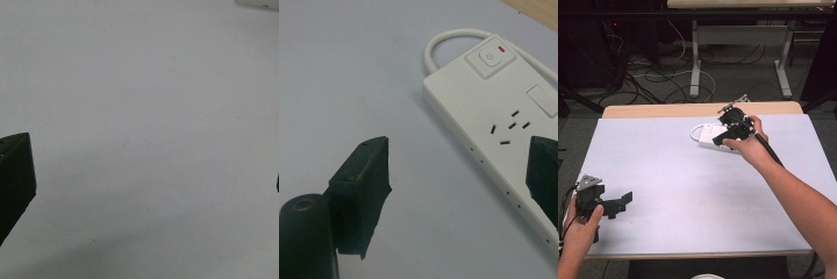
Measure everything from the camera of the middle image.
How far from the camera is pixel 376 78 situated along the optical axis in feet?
0.800

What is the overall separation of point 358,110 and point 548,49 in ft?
0.639

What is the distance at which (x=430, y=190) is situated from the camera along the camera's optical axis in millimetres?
207

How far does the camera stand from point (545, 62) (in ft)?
0.784

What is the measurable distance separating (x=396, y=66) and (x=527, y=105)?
127mm

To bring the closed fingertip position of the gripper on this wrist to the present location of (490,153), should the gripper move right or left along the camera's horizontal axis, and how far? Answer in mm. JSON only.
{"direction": "right", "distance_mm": 38}

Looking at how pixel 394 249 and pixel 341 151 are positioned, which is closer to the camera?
pixel 394 249

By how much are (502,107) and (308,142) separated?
0.552 ft

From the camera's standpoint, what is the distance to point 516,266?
18.4 centimetres

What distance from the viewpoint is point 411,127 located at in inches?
8.89

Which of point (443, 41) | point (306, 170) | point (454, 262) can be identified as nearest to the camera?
point (454, 262)

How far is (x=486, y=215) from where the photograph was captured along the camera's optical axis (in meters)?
0.198

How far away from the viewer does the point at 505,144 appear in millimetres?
190

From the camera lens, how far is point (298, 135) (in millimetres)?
230

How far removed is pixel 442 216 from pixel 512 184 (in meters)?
0.060

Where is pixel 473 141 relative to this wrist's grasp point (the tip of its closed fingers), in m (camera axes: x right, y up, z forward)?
(0.026, 0.005, 0.082)

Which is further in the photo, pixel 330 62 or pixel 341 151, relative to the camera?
pixel 330 62

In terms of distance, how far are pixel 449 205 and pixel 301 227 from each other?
15.4 cm

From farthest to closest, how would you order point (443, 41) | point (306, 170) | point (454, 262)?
point (443, 41) > point (306, 170) > point (454, 262)

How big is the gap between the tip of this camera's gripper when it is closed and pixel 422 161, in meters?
0.105

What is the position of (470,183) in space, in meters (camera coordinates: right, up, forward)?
(0.043, -0.036, 0.207)

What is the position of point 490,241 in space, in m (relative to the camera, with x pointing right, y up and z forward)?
(0.055, -0.079, 0.192)

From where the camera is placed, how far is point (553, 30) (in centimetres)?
25.0

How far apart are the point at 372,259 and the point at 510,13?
0.270 metres

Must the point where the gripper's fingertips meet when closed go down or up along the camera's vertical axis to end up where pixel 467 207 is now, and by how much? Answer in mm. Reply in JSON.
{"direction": "down", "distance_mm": 48}

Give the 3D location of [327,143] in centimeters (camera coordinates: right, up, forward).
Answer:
(-7.9, -0.3, 22.6)

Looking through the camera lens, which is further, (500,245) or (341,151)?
(341,151)
